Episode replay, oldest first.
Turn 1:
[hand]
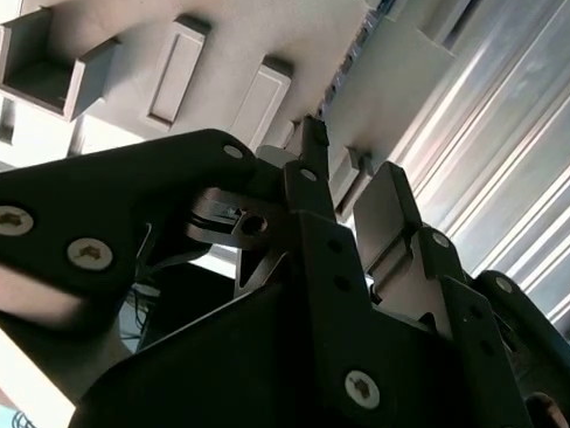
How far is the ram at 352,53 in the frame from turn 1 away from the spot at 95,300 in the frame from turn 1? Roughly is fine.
Straight line: 20 cm.

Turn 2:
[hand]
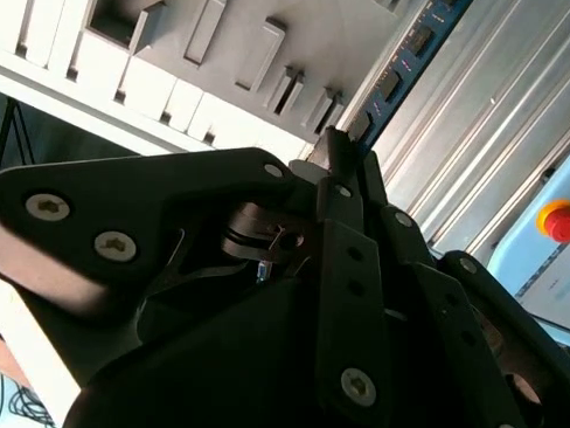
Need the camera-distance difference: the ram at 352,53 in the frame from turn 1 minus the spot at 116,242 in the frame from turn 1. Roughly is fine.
I'd say 16 cm.

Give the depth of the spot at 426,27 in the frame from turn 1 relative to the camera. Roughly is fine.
It's roughly 23 cm from the lens.

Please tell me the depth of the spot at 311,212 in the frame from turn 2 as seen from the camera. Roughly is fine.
Estimated at 12 cm.

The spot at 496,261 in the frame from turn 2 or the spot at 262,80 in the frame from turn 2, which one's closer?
Pretty sure it's the spot at 262,80 in the frame from turn 2.

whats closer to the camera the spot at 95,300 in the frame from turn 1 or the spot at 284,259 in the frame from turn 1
Should be the spot at 95,300 in the frame from turn 1.

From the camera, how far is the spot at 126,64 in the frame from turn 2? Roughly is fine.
37 cm, roughly.

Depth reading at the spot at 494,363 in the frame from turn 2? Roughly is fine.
It's roughly 8 cm from the lens.

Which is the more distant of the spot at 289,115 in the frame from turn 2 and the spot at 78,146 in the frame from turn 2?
I'd go with the spot at 78,146 in the frame from turn 2.

